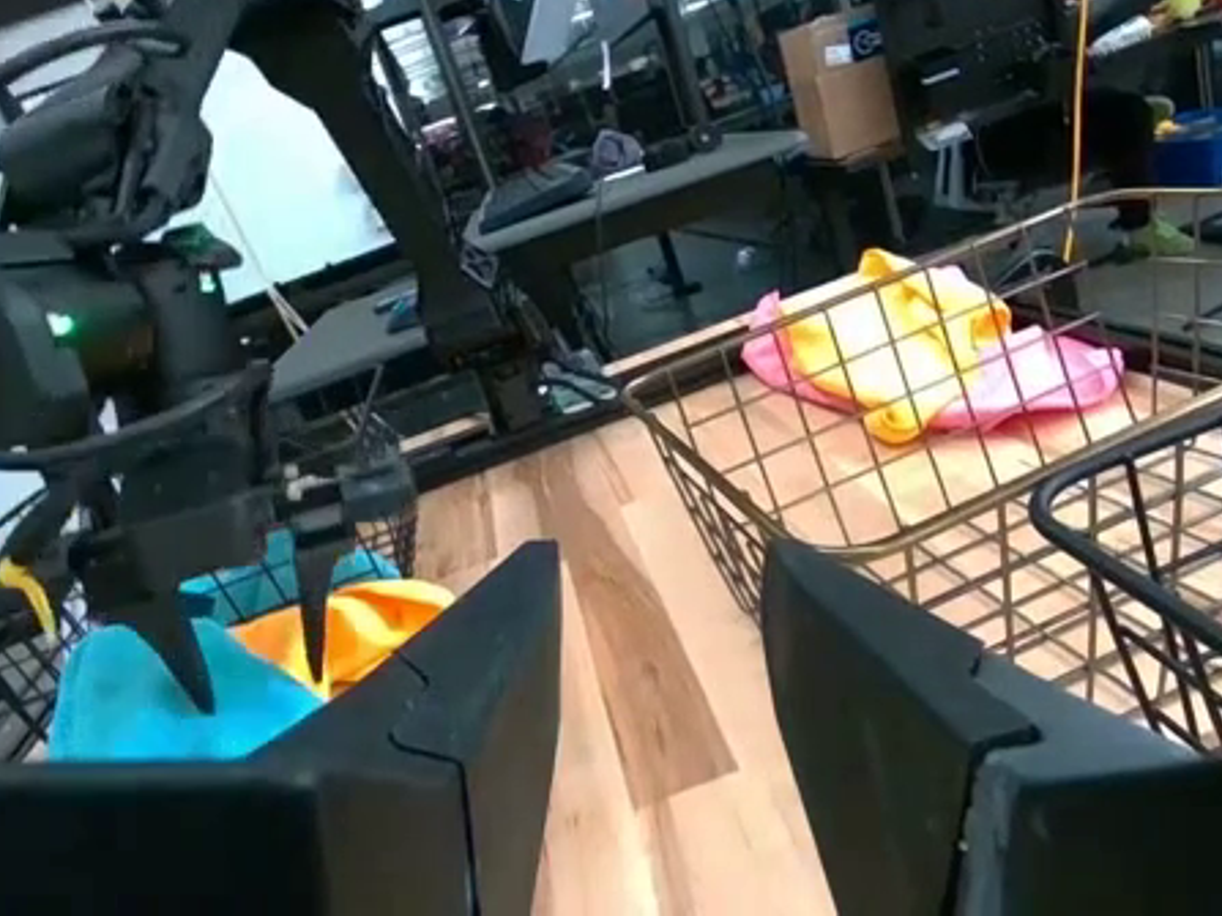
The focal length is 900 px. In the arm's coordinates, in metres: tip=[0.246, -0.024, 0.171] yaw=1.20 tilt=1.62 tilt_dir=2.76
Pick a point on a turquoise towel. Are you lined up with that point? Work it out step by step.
Turquoise towel: at (127, 720)
Where the gripper would land if lowered vertically: below the image
Offset right in the image ≈ -0.265 m
Offset up in the image ≈ 0.232 m
Image right, in the arm's axes = (cos(yaw), sin(yaw)) = (cos(1.20), sin(1.20)) = (0.362, 0.932)
Image up, in the arm's axes = (-sin(yaw), cos(yaw)) = (-0.932, 0.362)
Move = offset right * image right + offset up * image up = -0.265 * (0.362, 0.932) + 0.232 * (-0.932, 0.362) = (-0.312, -0.163) m
Target = tip + move = (0.246, -0.024) + (-0.312, -0.163) = (-0.066, -0.187) m
Distance to move = sqrt((-0.312)^2 + (-0.163)^2) = 0.352 m
Lined up (within 0.02 m)? 0.352 >= 0.02, so no
